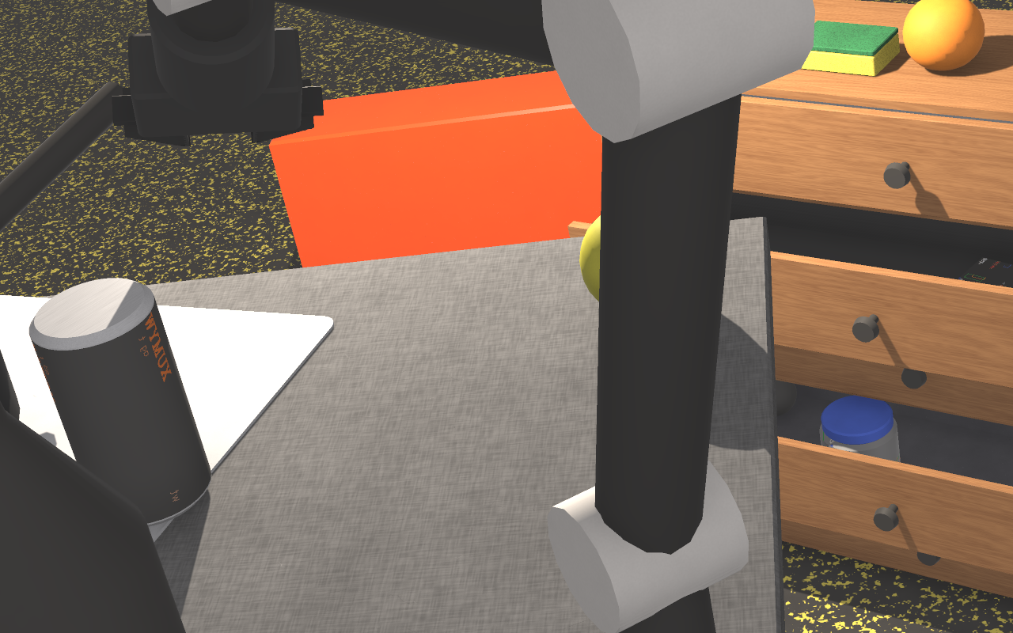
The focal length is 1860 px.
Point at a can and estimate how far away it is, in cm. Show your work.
Location: (122, 394)
Opposite edges: (80, 284), (167, 520)
Apparent span = √((167 - 80)² + (520 - 284)²) = 252 px
True span ≈ 13.3 cm
Distance = focal length · true span / apparent span = 1860 · 13.3 / 252 = 98.2 cm
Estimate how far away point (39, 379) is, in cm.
115.2
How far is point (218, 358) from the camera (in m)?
1.133
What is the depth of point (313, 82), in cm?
387.9
